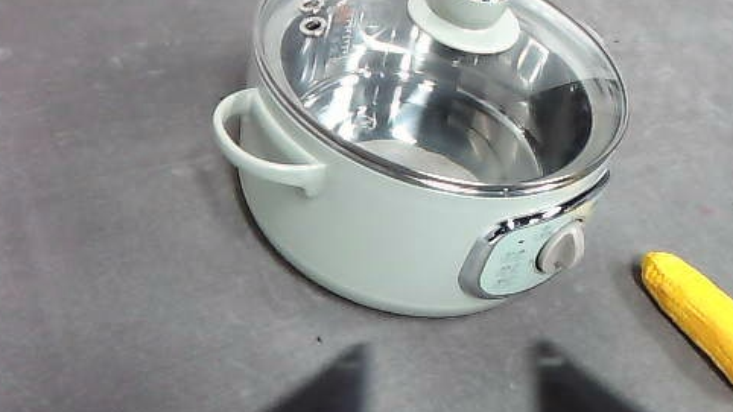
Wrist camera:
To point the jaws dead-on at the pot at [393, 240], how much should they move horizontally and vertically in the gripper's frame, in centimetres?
left 3.2 cm, down 7.2 cm
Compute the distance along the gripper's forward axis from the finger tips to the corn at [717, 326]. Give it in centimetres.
31.3 cm
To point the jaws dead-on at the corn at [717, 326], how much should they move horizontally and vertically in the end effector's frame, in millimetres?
right 186 mm, down 163 mm
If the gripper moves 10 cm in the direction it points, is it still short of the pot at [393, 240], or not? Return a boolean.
true
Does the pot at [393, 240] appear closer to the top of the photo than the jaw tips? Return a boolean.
true
